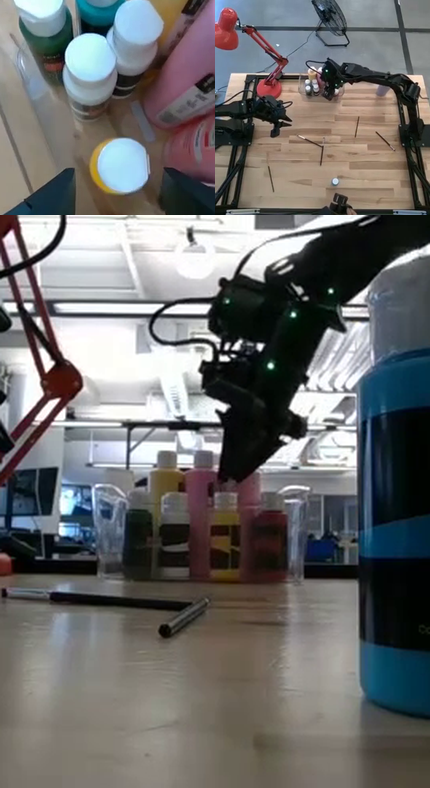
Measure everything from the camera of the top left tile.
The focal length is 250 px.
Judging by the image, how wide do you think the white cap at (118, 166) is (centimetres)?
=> Approx. 2.5 cm.
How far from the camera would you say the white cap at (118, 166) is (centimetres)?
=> Approx. 12.3 cm.
